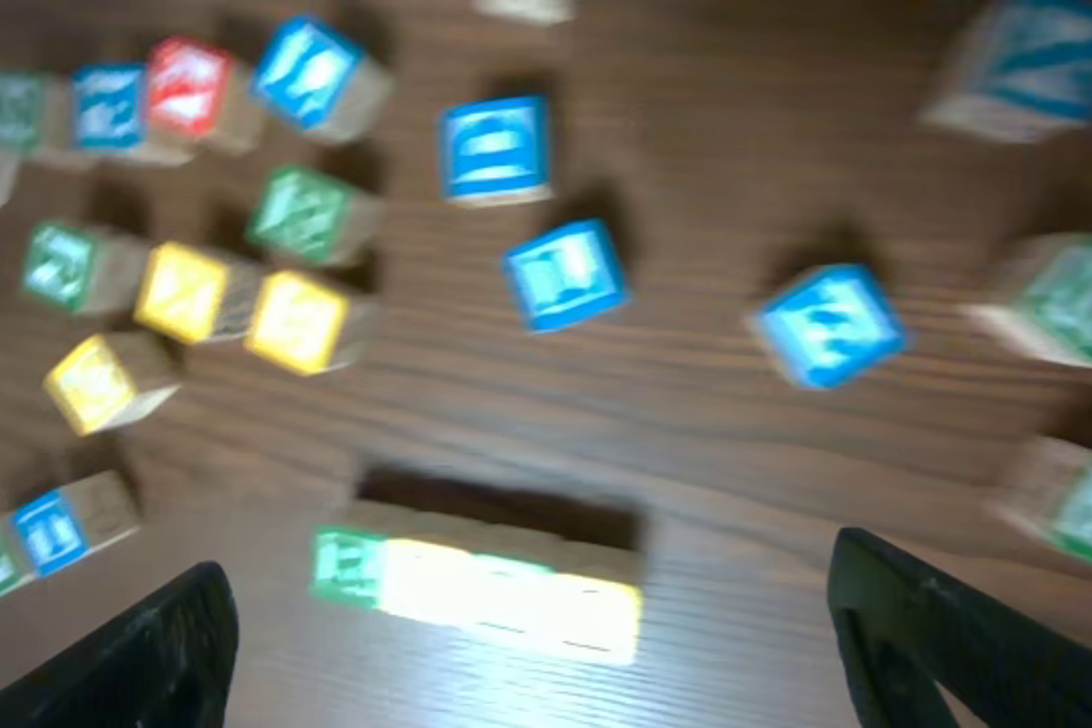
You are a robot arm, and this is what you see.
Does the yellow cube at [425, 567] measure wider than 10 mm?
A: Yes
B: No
A: Yes
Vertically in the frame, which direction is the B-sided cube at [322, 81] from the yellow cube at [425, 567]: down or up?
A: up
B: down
A: up
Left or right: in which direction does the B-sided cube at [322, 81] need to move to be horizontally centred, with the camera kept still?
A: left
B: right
B: right
